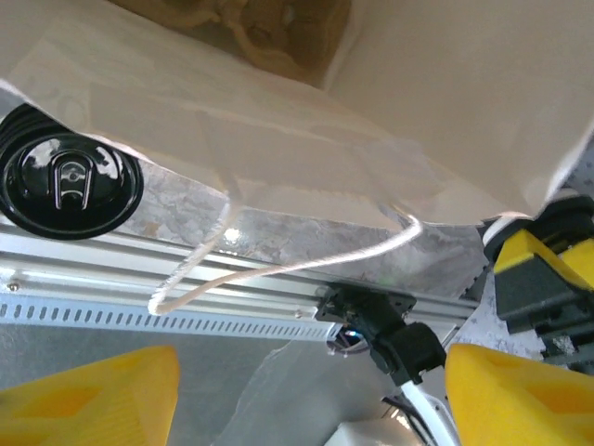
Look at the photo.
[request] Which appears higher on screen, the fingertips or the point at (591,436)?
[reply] The fingertips.
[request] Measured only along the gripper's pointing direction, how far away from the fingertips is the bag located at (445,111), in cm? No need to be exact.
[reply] 15 cm.
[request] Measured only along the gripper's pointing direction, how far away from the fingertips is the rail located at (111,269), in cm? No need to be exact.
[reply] 26 cm.
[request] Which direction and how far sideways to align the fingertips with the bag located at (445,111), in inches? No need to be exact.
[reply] Right 3 in.
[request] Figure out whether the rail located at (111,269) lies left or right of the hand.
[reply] Left.
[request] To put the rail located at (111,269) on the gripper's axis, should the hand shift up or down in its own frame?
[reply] Down.
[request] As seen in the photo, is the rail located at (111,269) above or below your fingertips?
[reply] Above.
